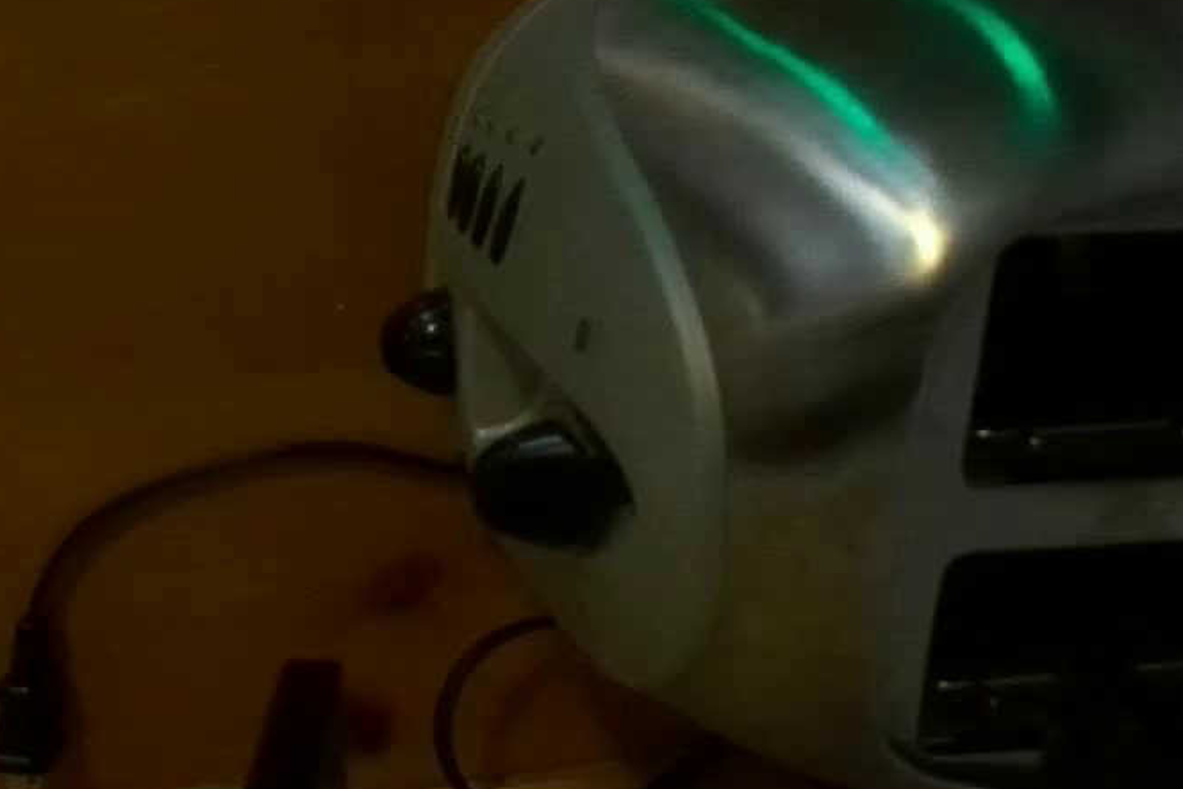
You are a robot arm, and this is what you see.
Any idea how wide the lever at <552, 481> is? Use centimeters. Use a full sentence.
The estimated width of the lever at <552, 481> is 2.5 centimeters.
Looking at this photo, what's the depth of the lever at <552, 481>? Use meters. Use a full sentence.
From where the picture was taken, the lever at <552, 481> is about 0.213 meters away.
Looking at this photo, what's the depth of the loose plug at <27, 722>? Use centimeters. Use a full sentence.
The distance from the camera to the loose plug at <27, 722> is 38.6 centimeters.
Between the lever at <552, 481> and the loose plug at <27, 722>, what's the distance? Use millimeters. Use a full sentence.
Going straight from the lever at <552, 481> to the loose plug at <27, 722> covers 232 millimeters.
